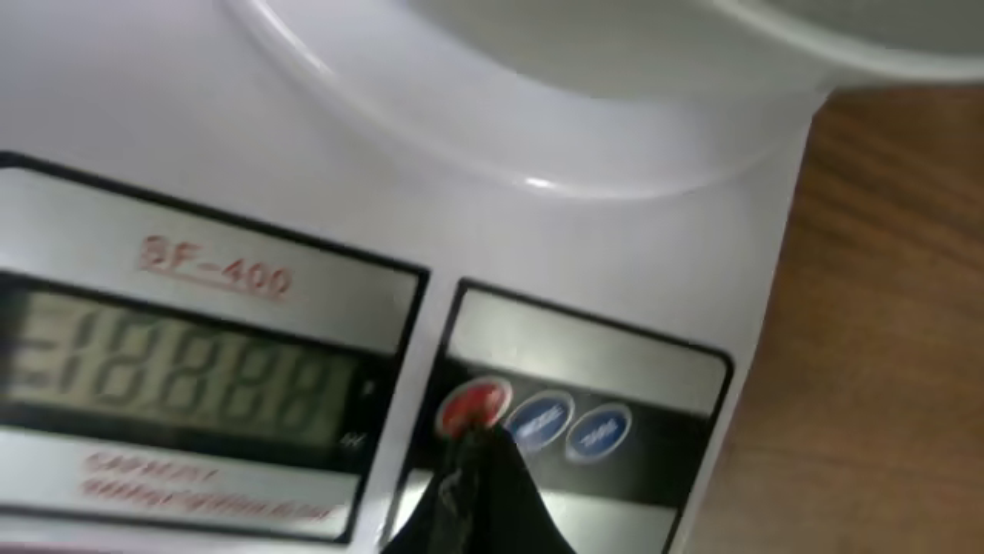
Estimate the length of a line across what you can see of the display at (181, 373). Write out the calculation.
Real size ≈ 1.8 cm
Opposite edges: (174, 425), (189, 321)
Size in pixels = sqrt((189 - 174)^2 + (425 - 321)^2) = 105 px
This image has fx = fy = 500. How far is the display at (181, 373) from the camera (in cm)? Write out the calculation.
Depth = focal length * real size / size in pixels = 500 * 1.8 / 105 = 8.6 cm
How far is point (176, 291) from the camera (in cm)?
8.1
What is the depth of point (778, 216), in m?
0.118
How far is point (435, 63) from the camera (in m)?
0.090
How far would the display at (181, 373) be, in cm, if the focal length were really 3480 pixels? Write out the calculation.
Depth = focal length * real size / size in pixels = 3480 * 1.8 / 105 = 59.7 cm
